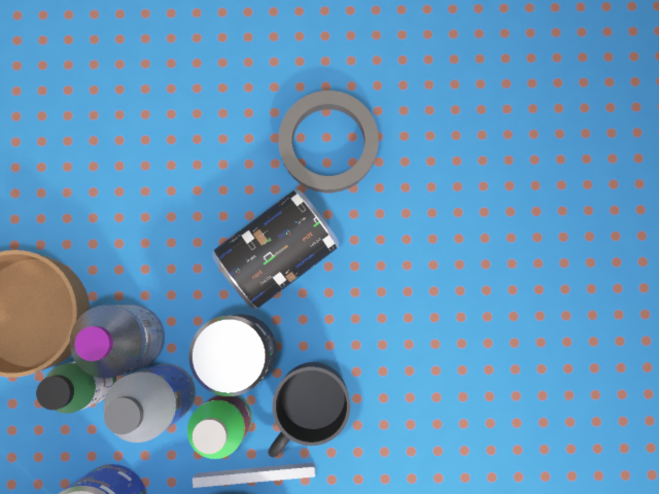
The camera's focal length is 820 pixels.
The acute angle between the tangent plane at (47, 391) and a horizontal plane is 0 degrees.
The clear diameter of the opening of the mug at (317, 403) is 0.067 m.
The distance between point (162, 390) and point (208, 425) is 0.052 m.
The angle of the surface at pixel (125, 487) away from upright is 0 degrees.
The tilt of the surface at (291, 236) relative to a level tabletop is 5 degrees.
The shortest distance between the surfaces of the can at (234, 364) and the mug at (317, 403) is 0.016 m.
